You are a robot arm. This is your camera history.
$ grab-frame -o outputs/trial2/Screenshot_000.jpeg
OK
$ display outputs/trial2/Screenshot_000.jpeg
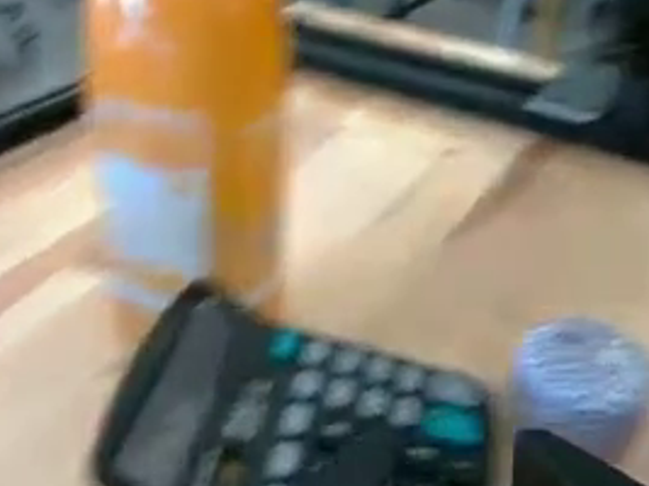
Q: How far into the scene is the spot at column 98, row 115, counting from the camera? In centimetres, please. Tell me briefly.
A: About 33.1 cm from the camera.
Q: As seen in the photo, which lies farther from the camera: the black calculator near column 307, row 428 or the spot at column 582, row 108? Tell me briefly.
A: The spot at column 582, row 108 lies farther out.
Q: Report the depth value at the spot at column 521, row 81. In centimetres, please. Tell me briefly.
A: 70.4 cm.
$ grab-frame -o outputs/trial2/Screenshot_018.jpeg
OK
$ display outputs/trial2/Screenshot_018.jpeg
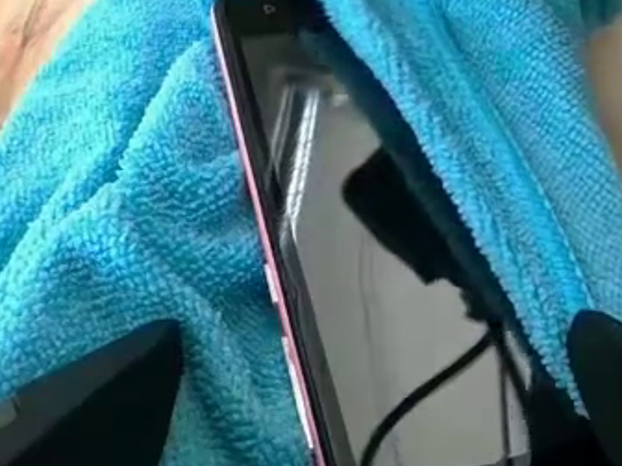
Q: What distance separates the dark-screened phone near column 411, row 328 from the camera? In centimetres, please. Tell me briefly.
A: It's roughly 10.6 cm from the lens.
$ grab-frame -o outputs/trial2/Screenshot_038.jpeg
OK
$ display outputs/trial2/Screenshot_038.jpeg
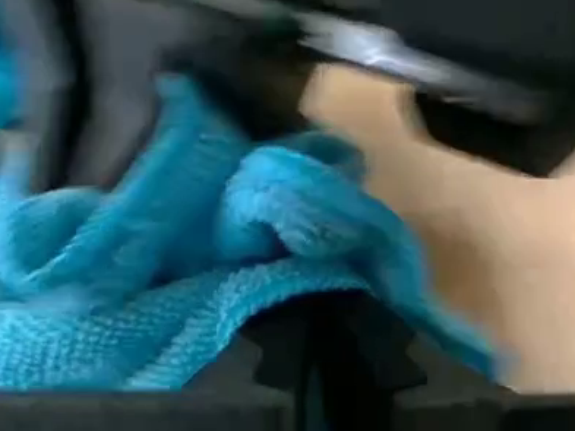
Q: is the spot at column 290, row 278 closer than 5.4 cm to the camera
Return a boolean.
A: False
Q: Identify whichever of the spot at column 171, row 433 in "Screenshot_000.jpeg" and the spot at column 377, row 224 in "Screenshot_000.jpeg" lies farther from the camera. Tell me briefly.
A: The spot at column 377, row 224 in "Screenshot_000.jpeg" lies farther out.
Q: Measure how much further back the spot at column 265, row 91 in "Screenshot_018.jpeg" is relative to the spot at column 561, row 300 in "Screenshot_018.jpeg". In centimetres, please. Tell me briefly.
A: Something like 2.0 cm.
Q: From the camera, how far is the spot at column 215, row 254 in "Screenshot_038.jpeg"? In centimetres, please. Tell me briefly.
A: Around 11.8 cm.
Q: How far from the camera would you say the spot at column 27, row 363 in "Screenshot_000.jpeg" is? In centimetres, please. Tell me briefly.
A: It's about 38.1 cm away.
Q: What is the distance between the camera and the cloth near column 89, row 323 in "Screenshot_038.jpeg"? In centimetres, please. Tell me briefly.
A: Somewhere near 10.8 cm.
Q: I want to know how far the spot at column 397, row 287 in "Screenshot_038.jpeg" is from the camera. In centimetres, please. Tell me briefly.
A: About 10.4 cm from the camera.
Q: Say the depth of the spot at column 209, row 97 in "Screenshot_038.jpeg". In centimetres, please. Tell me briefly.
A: Looks like 11.0 cm.
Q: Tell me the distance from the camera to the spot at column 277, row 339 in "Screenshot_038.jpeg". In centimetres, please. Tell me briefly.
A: I'd say 7.2 cm.
